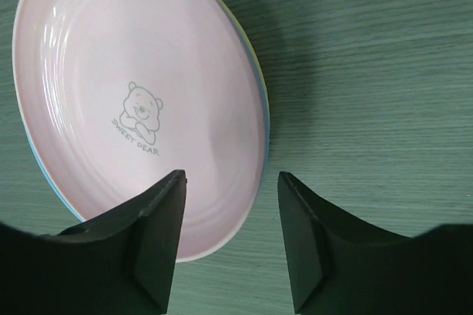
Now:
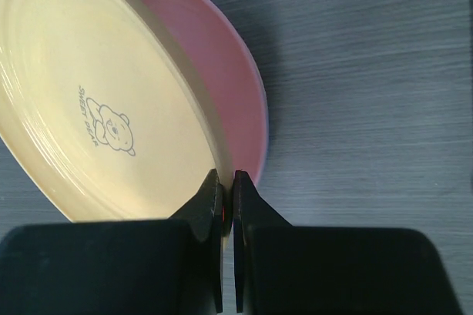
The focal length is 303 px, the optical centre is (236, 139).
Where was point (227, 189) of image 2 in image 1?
moved
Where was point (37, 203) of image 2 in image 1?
[25, 198]
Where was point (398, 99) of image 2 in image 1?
[429, 94]
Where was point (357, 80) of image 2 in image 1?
[378, 70]
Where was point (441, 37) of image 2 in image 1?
out of view
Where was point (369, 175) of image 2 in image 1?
[387, 183]
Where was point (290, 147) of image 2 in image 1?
[296, 147]
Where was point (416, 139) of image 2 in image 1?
[448, 142]
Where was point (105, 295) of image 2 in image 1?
on the gripper
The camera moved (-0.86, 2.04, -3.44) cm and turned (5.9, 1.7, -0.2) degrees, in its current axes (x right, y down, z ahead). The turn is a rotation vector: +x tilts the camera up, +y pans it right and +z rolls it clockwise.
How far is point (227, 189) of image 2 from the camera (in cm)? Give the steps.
Match in image 1: it moved, so can't triangulate
Depth by eye: about 12.3 cm
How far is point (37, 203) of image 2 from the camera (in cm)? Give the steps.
Match in image 1: (25, 198)
Lens distortion: small
With the camera's turn undone = (25, 198) rotated by (-5.9, -1.7, 0.2) degrees = (5, 232)
Parallax in x = 5 - 37 = -32 px
Pixels from centre = 5 - 236 = -231 px
Depth = (focal length * move right - pixels from centre * move ahead) / parallax = (303 * (-0.86) - (-231) * (-3.44)) / (-32) = (-260.58 - 794.64) / (-32) = -1055.22 / (-32) = 33.0 cm
